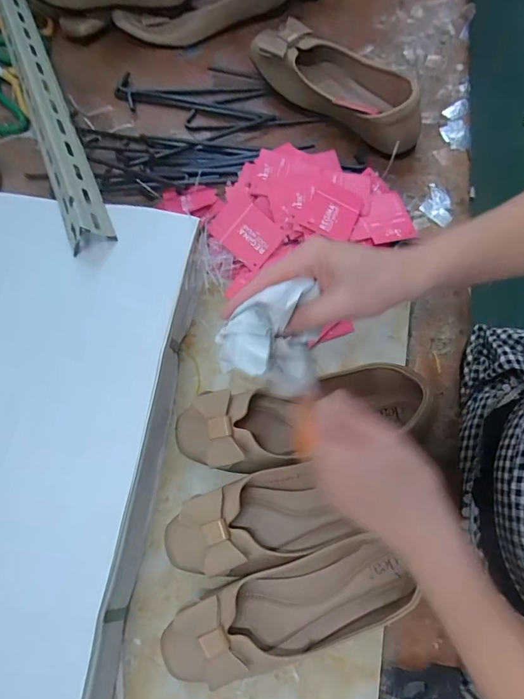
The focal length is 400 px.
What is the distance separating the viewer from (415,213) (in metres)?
0.51

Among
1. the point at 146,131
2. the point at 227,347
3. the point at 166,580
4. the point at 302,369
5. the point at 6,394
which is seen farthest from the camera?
the point at 146,131

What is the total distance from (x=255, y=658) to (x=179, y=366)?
0.30 meters

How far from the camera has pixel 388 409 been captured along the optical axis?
0.39 m

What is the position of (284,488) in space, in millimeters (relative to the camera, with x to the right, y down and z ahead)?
(24, 143, 383)

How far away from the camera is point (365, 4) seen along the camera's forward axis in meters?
0.67

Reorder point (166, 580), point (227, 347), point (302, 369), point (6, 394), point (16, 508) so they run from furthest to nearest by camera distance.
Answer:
1. point (6, 394)
2. point (16, 508)
3. point (166, 580)
4. point (302, 369)
5. point (227, 347)

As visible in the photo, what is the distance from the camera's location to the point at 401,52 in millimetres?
639

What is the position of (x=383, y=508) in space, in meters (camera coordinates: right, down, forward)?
(0.088, 0.116, 0.264)

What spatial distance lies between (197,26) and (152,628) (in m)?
0.79

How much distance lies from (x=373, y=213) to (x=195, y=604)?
459 millimetres

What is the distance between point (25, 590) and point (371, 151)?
65.5cm

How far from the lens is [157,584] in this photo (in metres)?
0.39

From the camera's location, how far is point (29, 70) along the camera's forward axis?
57.5 centimetres

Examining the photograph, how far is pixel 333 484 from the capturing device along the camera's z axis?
28.6 cm

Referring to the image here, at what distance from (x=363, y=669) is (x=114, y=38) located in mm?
868

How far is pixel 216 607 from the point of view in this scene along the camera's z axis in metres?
0.33

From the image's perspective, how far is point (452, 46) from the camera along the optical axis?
629 mm

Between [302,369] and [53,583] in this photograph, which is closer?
[302,369]

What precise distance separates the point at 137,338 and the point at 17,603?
305 millimetres

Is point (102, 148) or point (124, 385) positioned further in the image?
point (102, 148)

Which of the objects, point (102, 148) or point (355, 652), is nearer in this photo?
point (355, 652)

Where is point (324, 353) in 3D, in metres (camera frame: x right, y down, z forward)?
(0.072, 0.011, 0.446)
